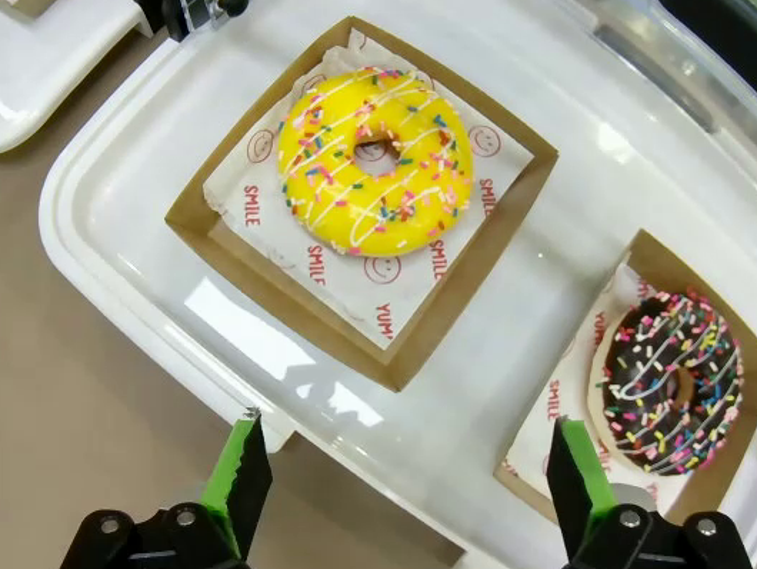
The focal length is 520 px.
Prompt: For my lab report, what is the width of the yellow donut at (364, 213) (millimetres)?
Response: 88

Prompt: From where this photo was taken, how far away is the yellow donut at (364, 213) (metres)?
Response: 0.220

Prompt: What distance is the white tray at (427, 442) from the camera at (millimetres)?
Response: 239

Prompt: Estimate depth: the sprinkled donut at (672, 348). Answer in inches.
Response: 8.6

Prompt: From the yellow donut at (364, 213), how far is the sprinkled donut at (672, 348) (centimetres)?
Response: 15.8

